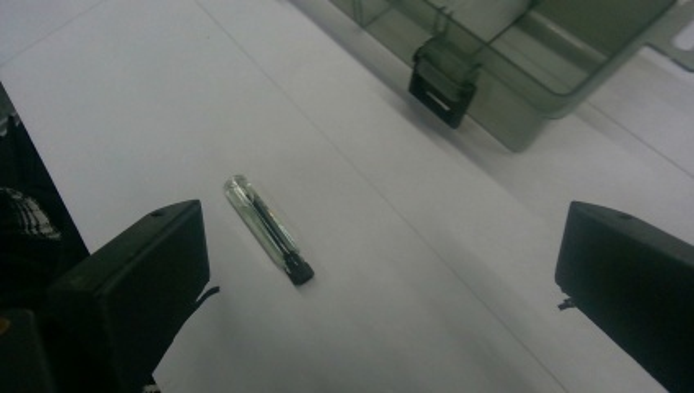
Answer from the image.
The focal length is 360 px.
Q1. Can you see whether the surface at (285, 243) or the surface at (182, 162) is farther from the camera? Answer in JSON.
A1. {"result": "surface at (182, 162)"}

Q2. Compute the depth of the black cap at (298, 271) in camera coordinates. Give it in cm. Answer in JSON.
A2. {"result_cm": 13.4}

Q3. Work out which of the surface at (563, 307) and the surface at (640, 123) is closer to the camera. Answer in JSON.
A3. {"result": "surface at (563, 307)"}

Q4. Depth to the surface at (518, 84), please. Give it in cm. Answer in JSON.
A4. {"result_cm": 11.1}

Q5. Find the distance between the surface at (251, 357) and the camera. Give it in cm. Answer in JSON.
A5. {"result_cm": 12.8}

